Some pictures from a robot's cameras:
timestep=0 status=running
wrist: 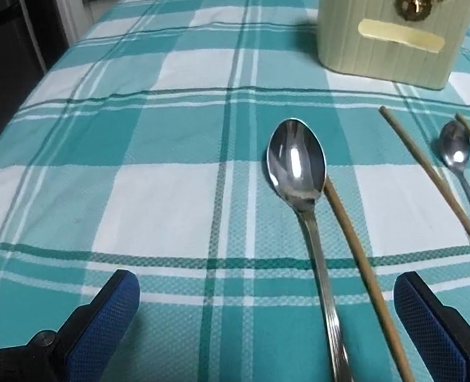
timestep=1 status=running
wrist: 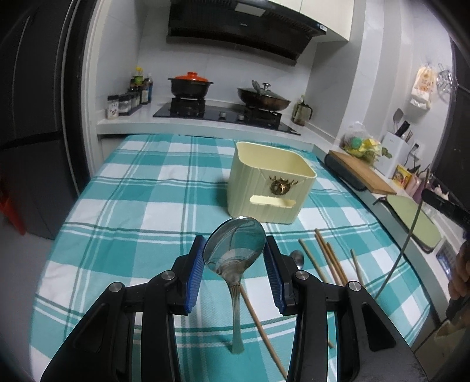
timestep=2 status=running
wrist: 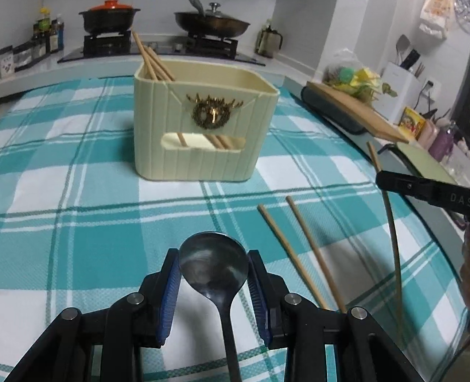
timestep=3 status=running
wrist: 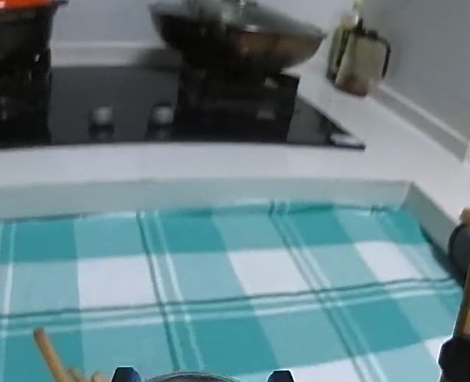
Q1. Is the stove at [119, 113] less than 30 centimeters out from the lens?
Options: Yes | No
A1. No

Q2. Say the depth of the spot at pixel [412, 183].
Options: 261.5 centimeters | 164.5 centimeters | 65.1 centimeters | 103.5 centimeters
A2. 65.1 centimeters

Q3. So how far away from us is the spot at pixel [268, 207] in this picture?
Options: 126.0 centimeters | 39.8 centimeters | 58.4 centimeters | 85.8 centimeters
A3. 58.4 centimeters

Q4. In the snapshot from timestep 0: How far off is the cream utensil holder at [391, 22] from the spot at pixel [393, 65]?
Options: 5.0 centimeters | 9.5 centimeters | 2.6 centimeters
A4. 5.0 centimeters

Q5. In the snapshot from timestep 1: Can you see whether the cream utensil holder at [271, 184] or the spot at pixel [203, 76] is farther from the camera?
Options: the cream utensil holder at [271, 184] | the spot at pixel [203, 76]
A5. the spot at pixel [203, 76]

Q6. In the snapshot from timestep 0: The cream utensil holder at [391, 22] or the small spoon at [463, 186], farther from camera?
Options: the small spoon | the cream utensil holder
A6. the cream utensil holder

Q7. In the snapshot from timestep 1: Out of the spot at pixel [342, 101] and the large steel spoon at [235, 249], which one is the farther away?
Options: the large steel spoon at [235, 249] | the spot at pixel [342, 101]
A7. the spot at pixel [342, 101]

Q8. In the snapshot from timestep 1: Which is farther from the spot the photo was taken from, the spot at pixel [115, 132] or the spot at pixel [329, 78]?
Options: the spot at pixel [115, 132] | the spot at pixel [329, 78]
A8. the spot at pixel [329, 78]

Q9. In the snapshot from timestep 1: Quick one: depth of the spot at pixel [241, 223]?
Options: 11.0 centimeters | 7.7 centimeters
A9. 11.0 centimeters

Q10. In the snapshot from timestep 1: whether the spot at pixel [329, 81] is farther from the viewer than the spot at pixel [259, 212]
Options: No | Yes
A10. Yes

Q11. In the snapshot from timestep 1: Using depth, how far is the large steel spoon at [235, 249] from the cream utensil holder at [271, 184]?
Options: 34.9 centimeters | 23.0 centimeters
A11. 23.0 centimeters

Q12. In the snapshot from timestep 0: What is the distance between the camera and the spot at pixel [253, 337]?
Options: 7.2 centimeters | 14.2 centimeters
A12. 14.2 centimeters

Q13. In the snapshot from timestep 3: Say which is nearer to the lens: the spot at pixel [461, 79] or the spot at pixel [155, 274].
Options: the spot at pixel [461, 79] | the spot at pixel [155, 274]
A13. the spot at pixel [155, 274]

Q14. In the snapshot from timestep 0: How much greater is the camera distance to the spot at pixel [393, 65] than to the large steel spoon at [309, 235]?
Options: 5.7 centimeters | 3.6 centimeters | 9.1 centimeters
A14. 9.1 centimeters

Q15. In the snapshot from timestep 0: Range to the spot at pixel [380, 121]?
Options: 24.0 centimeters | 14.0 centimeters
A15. 24.0 centimeters

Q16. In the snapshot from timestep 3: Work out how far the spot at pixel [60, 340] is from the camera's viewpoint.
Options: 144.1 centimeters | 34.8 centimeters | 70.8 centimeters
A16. 34.8 centimeters

